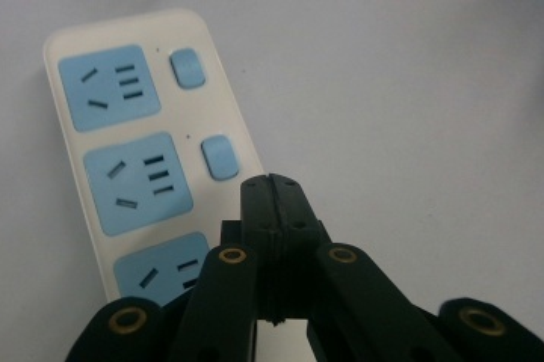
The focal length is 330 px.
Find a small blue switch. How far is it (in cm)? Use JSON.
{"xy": [185, 61], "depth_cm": 14.2}
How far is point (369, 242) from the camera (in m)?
0.165
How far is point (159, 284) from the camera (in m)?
0.118
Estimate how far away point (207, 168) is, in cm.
13.3
